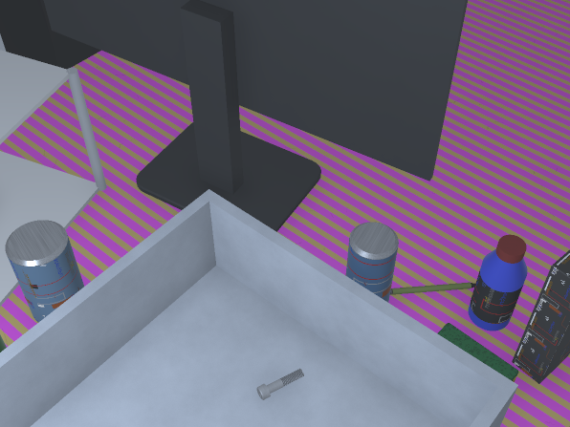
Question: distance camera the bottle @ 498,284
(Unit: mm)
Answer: 818

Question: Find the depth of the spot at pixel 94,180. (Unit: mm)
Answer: 1053

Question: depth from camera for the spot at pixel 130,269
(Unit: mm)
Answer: 803

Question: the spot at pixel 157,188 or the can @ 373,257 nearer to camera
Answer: can @ 373,257

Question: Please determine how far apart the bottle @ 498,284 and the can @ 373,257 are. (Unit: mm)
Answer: 148

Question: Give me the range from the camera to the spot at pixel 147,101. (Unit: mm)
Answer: 1170

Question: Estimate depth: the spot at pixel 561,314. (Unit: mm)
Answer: 746

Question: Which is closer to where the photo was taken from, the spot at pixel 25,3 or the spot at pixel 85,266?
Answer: spot at pixel 85,266

